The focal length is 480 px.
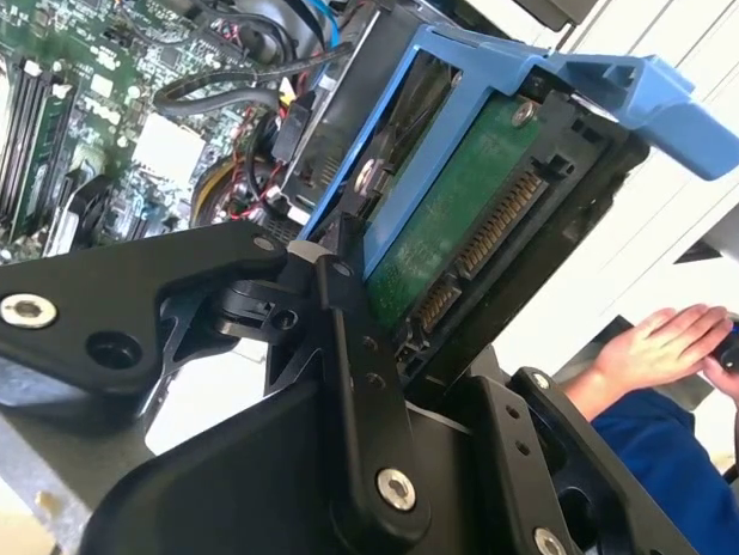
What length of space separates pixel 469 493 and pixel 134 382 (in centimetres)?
5.8

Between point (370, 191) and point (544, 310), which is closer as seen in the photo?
point (370, 191)

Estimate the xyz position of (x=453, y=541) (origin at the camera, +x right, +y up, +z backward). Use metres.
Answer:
(0.013, -0.040, -0.072)

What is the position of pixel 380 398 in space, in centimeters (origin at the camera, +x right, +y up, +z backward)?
(0.2, -2.0, -7.9)

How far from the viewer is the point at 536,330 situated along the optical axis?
493 millimetres

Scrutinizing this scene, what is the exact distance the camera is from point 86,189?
1.106 ft

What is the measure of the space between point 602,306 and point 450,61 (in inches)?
16.14

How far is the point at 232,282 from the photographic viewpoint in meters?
0.097

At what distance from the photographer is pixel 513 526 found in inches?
2.85

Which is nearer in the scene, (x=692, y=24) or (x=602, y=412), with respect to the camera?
(x=692, y=24)

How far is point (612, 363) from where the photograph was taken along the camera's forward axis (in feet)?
2.213

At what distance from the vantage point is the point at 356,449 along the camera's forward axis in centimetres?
6.8

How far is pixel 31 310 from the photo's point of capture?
64mm

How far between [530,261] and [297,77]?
0.260m

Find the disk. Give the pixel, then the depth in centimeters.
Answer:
[462, 231], 10.3 centimeters

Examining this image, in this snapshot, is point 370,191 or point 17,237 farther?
point 17,237

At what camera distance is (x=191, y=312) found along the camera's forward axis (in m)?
0.095

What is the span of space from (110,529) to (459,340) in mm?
75
